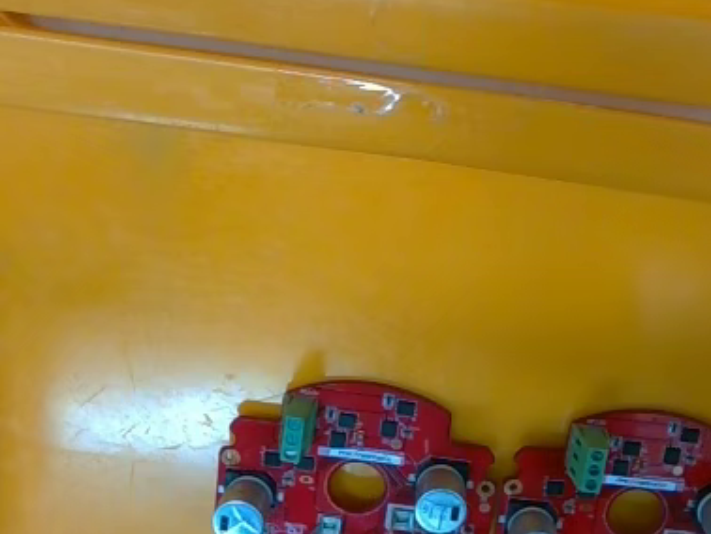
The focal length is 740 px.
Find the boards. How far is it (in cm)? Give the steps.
Pixel: (356, 501)
Endpoints: (219, 490), (492, 516)
Size in pixels = √((492 - 219)² + (516 - 490)²) = 274 px
Actual size ≈ 9.0 cm
Depth = focal length × actual size / size in pixels = 740 × 9.0 / 274 = 24.3 cm
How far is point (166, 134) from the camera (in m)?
0.207
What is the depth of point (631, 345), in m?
0.228
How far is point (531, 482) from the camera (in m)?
0.242
